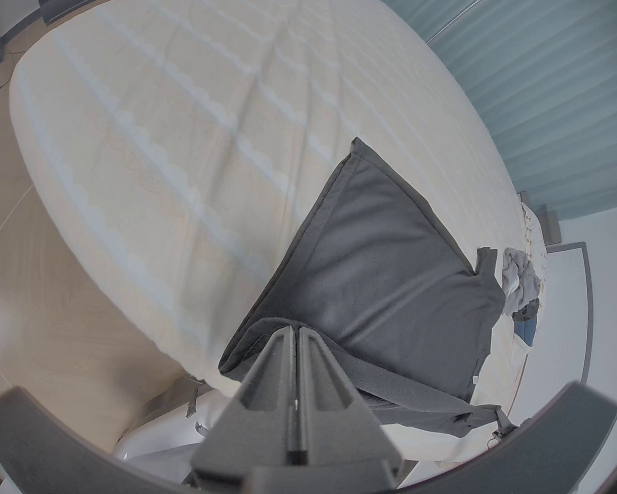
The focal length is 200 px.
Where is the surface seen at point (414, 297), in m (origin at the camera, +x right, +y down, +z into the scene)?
(0.148, 0.071, 0.261)

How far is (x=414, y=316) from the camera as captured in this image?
26.1cm

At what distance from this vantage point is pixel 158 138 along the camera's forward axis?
13.9 centimetres

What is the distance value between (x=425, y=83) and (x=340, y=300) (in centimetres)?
65.6

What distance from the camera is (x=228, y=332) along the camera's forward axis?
16.0 cm

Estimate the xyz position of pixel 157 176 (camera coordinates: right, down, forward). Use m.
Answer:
(-0.130, -0.059, 0.139)

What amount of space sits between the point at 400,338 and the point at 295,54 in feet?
1.404

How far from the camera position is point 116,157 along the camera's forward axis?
12.1 centimetres

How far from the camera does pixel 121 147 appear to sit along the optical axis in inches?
4.80

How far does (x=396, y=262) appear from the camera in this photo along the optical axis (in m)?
0.249

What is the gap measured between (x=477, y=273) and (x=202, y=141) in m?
0.558

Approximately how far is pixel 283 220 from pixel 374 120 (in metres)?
0.233

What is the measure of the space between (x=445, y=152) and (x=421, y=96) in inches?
6.36

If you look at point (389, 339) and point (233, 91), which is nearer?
point (233, 91)

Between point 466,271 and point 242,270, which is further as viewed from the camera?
point 466,271

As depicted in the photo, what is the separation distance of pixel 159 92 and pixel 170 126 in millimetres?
50

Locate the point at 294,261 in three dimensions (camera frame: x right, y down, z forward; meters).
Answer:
(-0.013, 0.013, 0.189)

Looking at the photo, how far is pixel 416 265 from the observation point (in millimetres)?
267

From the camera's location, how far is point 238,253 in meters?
0.169

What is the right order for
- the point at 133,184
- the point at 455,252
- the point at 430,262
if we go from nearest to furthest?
the point at 133,184 → the point at 430,262 → the point at 455,252

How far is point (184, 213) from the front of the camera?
14.9cm

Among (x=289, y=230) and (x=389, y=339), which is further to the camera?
(x=389, y=339)

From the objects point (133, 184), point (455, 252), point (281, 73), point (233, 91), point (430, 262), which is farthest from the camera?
point (455, 252)
